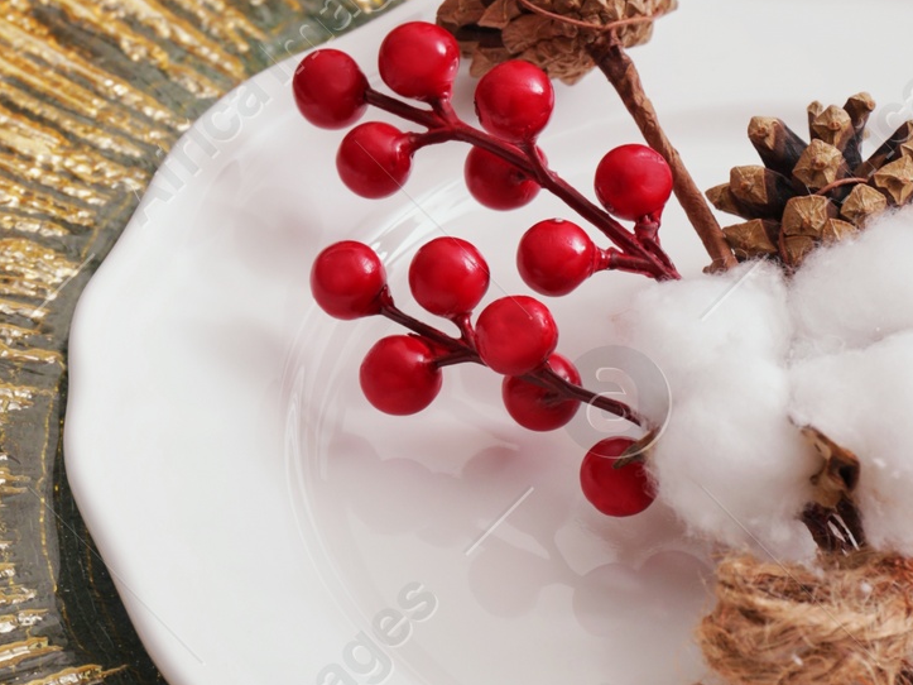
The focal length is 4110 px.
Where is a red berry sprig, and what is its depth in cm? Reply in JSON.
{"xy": [484, 144], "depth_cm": 63.9}
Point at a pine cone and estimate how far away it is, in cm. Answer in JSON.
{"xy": [826, 181], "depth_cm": 61.9}
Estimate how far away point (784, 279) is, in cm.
61.0
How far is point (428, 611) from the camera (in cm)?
61.1
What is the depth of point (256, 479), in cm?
62.5
